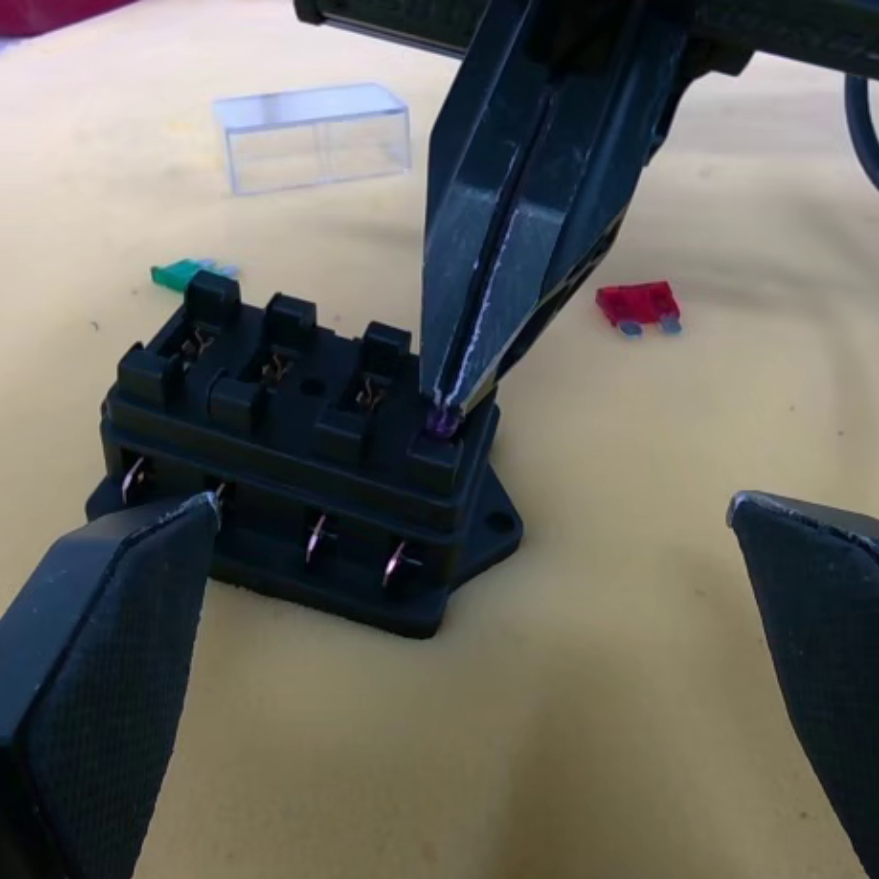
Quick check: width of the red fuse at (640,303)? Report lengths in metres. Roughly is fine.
approx. 0.02 m
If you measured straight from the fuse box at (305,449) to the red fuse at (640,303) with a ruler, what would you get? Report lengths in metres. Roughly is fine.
approx. 0.12 m
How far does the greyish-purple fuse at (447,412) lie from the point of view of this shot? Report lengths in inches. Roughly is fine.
approx. 5 in
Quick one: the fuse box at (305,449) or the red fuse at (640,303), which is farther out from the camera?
the red fuse
